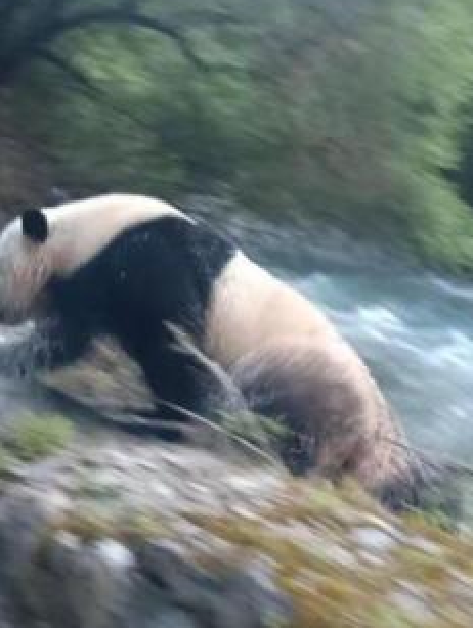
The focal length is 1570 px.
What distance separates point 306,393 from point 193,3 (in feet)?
35.0

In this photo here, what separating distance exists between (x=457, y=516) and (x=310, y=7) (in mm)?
10080

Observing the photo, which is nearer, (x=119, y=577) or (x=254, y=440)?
(x=119, y=577)

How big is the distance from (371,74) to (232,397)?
1021 cm

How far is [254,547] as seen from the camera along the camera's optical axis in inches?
154

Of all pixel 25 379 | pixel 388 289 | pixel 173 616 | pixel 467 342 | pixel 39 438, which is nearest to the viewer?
pixel 173 616

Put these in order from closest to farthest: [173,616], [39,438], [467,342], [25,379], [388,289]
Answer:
[173,616], [39,438], [25,379], [467,342], [388,289]

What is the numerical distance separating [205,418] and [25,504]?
4.88 feet

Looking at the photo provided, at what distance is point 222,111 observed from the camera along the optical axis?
52.5ft

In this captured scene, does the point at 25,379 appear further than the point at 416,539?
Yes

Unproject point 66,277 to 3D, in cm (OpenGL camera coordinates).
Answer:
(-68, 15, -630)

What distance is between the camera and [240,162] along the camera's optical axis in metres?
16.2

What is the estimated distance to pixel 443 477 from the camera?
6599 millimetres

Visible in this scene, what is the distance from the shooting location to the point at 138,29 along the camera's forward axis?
1666 centimetres

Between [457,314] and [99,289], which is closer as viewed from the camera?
[99,289]

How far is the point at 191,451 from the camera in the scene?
5351mm

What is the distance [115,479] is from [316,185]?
11.9 m

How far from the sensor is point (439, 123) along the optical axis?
16656mm

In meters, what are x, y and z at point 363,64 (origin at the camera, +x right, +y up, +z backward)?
(1.26, 2.48, -15.62)

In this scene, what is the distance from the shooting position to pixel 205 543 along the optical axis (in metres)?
3.96

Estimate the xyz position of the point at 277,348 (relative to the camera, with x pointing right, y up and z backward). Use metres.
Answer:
(0.16, -0.14, -6.20)

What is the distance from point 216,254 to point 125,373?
0.90m

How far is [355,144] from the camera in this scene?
1602cm
